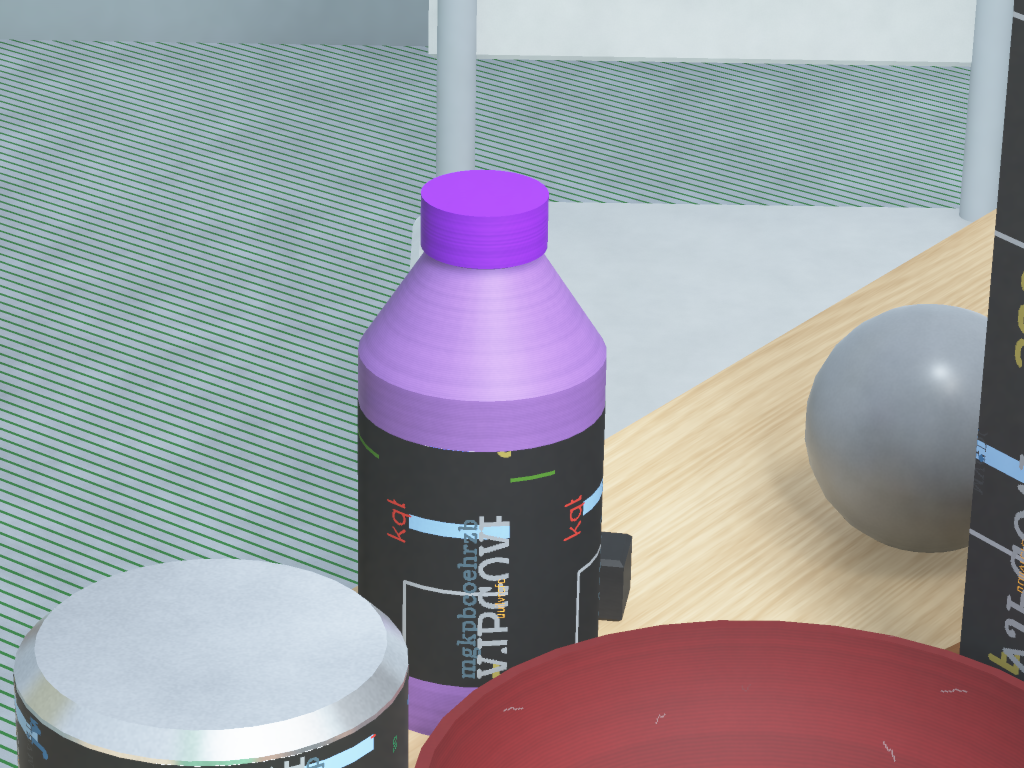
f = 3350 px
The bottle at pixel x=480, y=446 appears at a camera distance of 77.7 cm.
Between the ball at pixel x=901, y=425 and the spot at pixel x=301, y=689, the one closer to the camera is the spot at pixel x=301, y=689.
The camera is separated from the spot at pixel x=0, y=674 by 272.0 cm.
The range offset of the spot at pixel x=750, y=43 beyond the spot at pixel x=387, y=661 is 174.9 cm.
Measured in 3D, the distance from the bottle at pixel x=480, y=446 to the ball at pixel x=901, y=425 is 14.0 cm.
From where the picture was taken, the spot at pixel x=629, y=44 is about 237.3 cm away.
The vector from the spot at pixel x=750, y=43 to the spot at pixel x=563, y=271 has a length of 21.7 cm.
